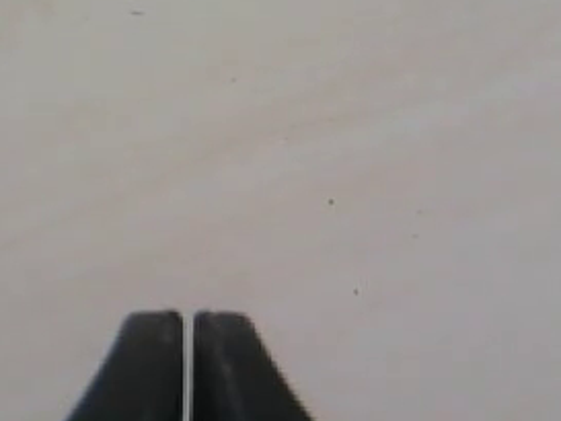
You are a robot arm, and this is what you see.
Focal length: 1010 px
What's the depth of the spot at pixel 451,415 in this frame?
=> 34.1 centimetres
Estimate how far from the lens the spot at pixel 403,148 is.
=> 34.4 centimetres
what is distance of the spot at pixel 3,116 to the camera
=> 33.2 centimetres
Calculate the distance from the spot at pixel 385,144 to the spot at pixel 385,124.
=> 0.7 centimetres
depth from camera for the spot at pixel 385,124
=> 34.4 centimetres
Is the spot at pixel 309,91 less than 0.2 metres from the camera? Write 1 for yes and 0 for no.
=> 0
